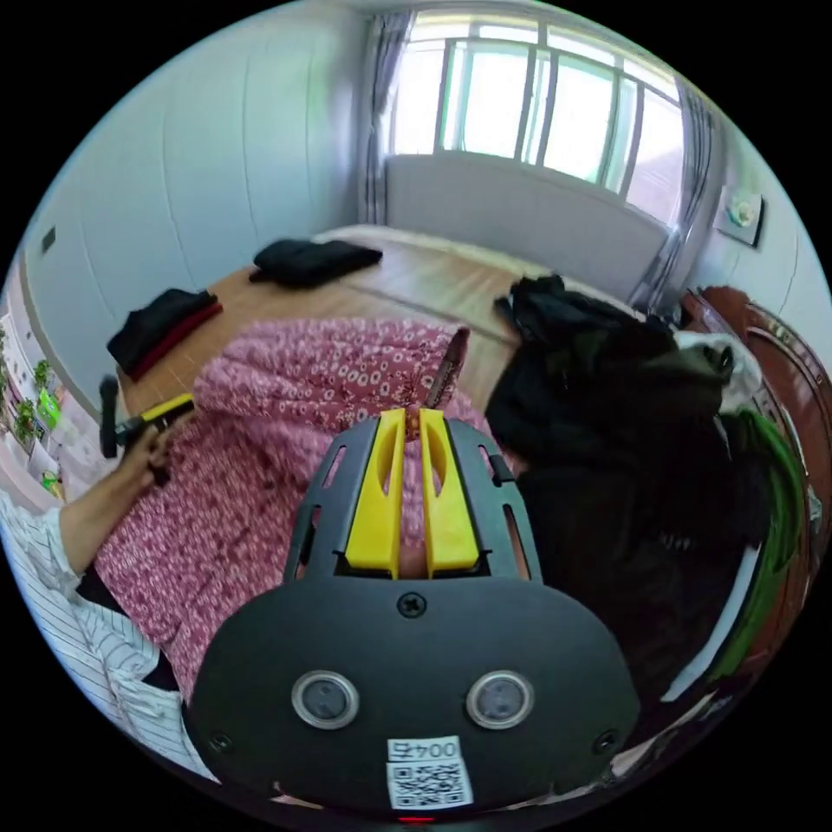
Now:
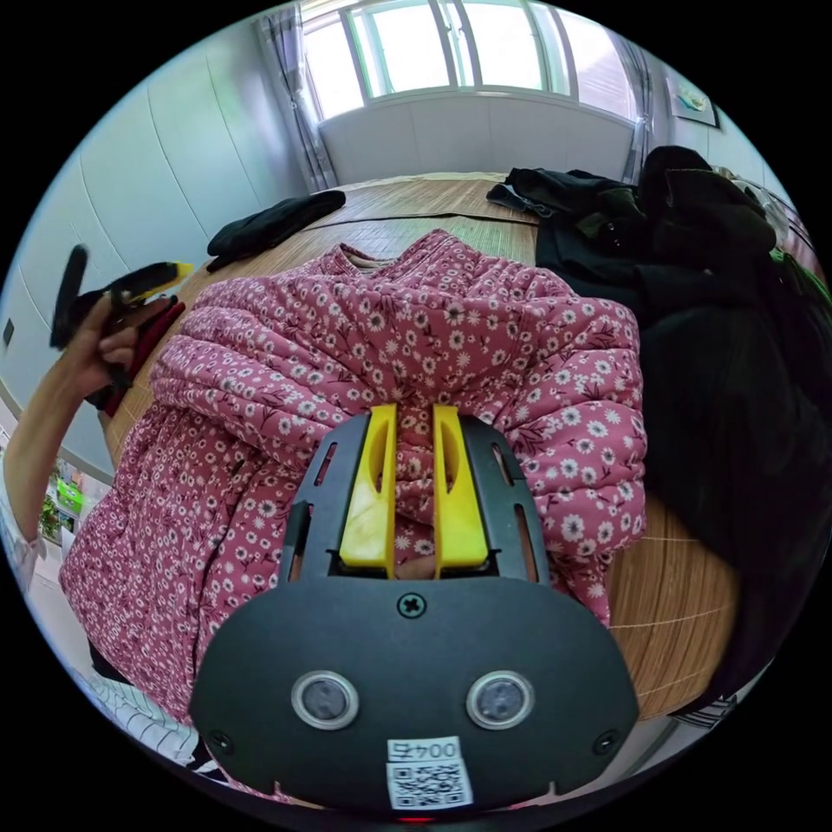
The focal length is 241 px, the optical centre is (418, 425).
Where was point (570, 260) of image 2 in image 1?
[516, 395]
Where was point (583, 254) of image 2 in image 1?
[532, 390]
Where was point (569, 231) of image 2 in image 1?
[536, 363]
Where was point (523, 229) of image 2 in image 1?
[503, 349]
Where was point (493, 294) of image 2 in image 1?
hidden
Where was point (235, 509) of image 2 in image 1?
[266, 510]
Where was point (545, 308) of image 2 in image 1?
hidden
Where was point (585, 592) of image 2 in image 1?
hidden
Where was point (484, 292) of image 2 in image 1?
hidden
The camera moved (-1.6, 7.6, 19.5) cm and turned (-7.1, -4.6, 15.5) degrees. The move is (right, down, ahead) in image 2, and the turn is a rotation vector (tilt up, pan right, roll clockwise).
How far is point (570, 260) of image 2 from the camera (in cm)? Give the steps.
In image 1: (516, 395)
Lens distortion: too large to triangulate
Estimated depth ≈ 29.3 cm
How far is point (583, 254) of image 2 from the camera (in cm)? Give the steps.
In image 1: (532, 390)
Lens distortion: too large to triangulate
Estimated depth ≈ 30.0 cm
